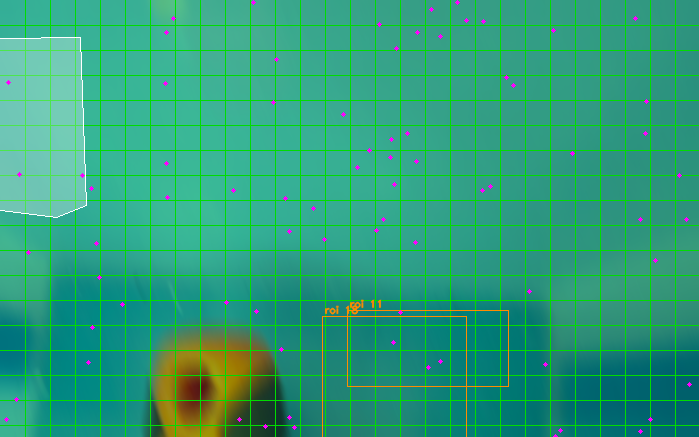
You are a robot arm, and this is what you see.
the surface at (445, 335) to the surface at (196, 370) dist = 72 mm
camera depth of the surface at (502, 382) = 128 mm
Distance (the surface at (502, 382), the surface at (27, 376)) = 116 mm
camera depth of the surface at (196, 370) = 75 mm
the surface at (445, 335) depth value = 129 mm
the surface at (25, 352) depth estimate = 104 mm
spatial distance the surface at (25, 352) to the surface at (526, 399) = 121 mm
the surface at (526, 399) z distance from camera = 127 mm
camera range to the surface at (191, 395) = 73 mm
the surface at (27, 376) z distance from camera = 105 mm
